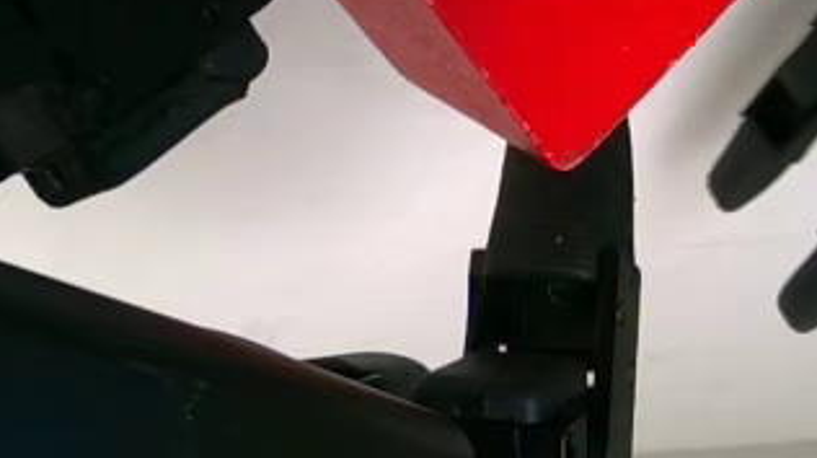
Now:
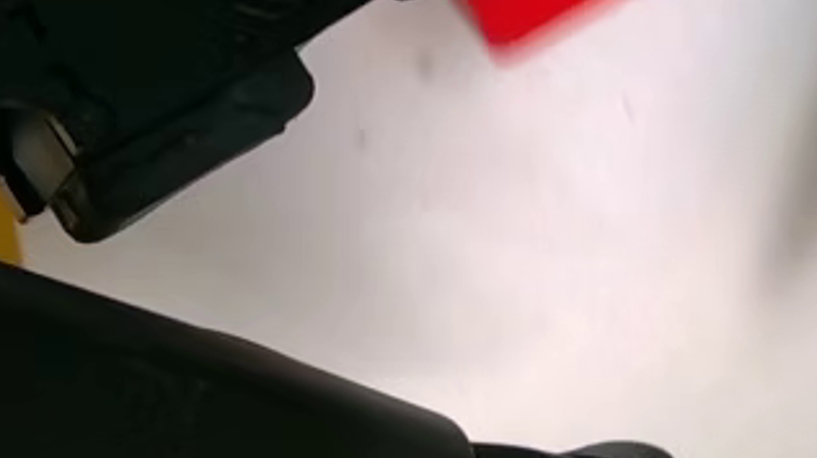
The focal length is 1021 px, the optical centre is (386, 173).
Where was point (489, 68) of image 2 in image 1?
out of view
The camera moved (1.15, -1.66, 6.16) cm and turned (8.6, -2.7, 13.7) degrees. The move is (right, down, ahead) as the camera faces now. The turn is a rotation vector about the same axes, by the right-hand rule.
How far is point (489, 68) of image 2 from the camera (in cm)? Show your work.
Same point in image 1: out of view, so can't triangulate
Estimated depth ≈ 26.4 cm
